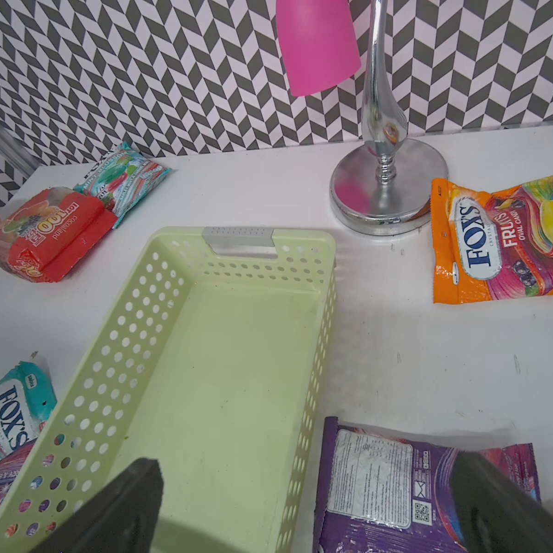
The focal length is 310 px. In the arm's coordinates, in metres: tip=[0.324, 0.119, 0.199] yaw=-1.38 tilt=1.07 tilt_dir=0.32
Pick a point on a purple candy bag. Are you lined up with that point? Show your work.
Purple candy bag: at (385, 503)
Spot straight below the gripper: (345, 496)
Gap right in the picture ≈ 0.029 m
Gap up in the picture ≈ -0.004 m
Picture right, in the arm's axes = (cos(yaw), sin(yaw)) = (cos(-1.38), sin(-1.38)) = (0.190, -0.982)
Picture up, in the arm's axes = (-sin(yaw), cos(yaw)) = (0.982, 0.190)
Move = gap right × picture right + gap up × picture up = 0.029 × (0.190, -0.982) + (-0.004) × (0.982, 0.190) = (0.002, -0.029) m
Target = tip + move = (0.324, 0.119) + (0.002, -0.029) = (0.326, 0.090) m
Length of the move = √(0.002² + (-0.029)²) = 0.029 m
Lined up (within 0.02 m)? 0.029 ≥ 0.02, so no
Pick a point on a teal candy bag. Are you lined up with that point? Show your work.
Teal candy bag: at (4, 419)
Spot straight below the gripper: (345, 496)
Gap right in the picture ≈ -0.378 m
Gap up in the picture ≈ 0.067 m
Picture right, in the arm's axes = (cos(yaw), sin(yaw)) = (cos(-1.38), sin(-1.38)) = (0.190, -0.982)
Picture up, in the arm's axes = (-sin(yaw), cos(yaw)) = (0.982, 0.190)
Move = gap right × picture right + gap up × picture up = -0.378 × (0.190, -0.982) + 0.067 × (0.982, 0.190) = (-0.006, 0.384) m
Target = tip + move = (0.324, 0.119) + (-0.006, 0.384) = (0.318, 0.503) m
Length of the move = √((-0.006)² + 0.384²) = 0.384 m
Lined up (within 0.02 m)? 0.384 ≥ 0.02, so no
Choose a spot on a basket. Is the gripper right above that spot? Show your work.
Basket: at (195, 388)
Spot straight below the gripper: (345, 496)
Gap right in the picture ≈ -0.148 m
Gap up in the picture ≈ 0.089 m
Picture right, in the arm's axes = (cos(yaw), sin(yaw)) = (cos(-1.38), sin(-1.38)) = (0.190, -0.982)
Picture up, in the arm's axes = (-sin(yaw), cos(yaw)) = (0.982, 0.190)
Move = gap right × picture right + gap up × picture up = -0.148 × (0.190, -0.982) + 0.089 × (0.982, 0.190) = (0.059, 0.162) m
Target = tip + move = (0.324, 0.119) + (0.059, 0.162) = (0.383, 0.281) m
Length of the move = √(0.059² + 0.162²) = 0.172 m
Lined up (within 0.02 m)? 0.172 ≥ 0.02, so no
